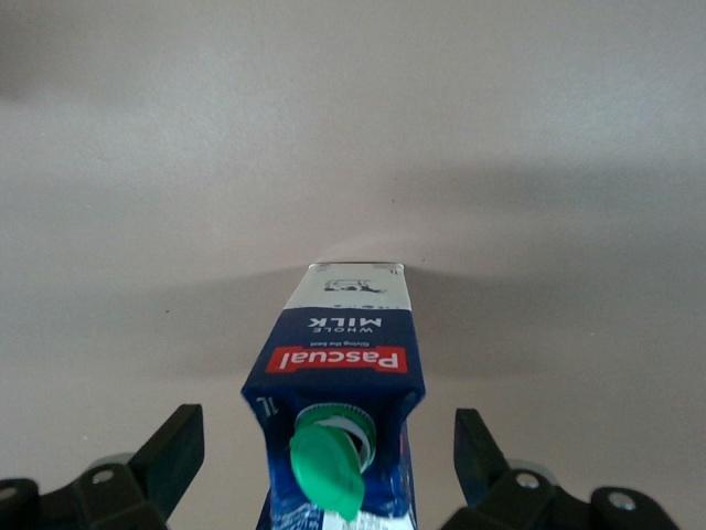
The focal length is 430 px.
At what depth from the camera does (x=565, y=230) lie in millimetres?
333

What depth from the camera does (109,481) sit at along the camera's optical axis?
10.2 centimetres

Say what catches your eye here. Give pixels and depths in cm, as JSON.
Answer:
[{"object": "standing milk", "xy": [337, 424], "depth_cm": 15.3}]

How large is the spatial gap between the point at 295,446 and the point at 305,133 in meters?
0.23

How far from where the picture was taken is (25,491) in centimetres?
9.7

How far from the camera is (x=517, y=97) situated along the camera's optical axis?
307mm

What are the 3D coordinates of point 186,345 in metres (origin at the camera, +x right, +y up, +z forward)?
(-0.146, -0.065, 0.366)

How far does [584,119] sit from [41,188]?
0.42 meters

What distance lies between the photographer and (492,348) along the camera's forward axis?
0.36 meters

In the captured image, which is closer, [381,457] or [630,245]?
[381,457]

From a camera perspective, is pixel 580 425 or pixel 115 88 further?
pixel 580 425

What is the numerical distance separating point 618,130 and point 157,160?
0.34m

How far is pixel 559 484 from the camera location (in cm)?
39.8

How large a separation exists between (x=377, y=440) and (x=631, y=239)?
0.28 meters

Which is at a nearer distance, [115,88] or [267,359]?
[267,359]

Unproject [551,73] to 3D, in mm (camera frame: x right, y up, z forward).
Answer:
(138, 140, 302)

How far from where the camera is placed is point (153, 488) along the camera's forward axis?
4.55 inches

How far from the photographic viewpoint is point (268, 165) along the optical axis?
1.062ft
